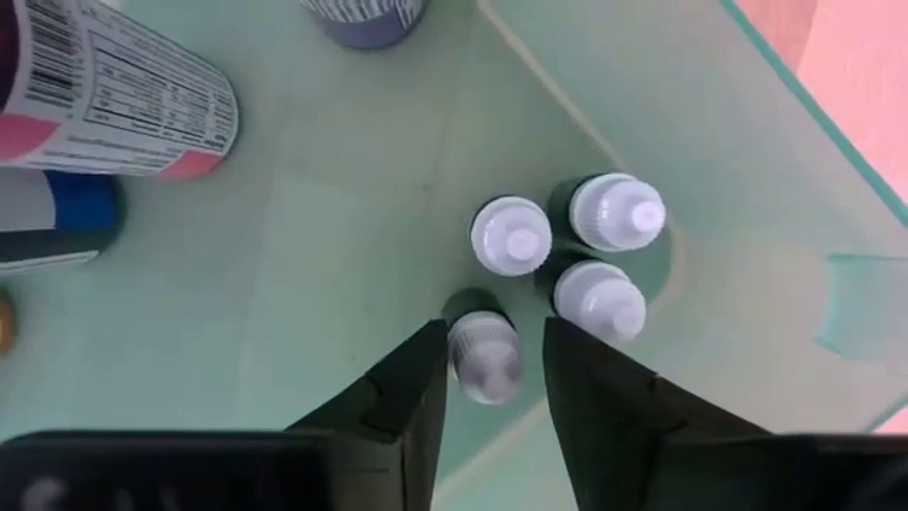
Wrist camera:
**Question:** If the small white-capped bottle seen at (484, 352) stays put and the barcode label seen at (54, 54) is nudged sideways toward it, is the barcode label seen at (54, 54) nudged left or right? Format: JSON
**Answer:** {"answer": "right"}

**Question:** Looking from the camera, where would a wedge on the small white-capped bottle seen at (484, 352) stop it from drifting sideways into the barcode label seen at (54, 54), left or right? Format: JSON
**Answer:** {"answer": "left"}

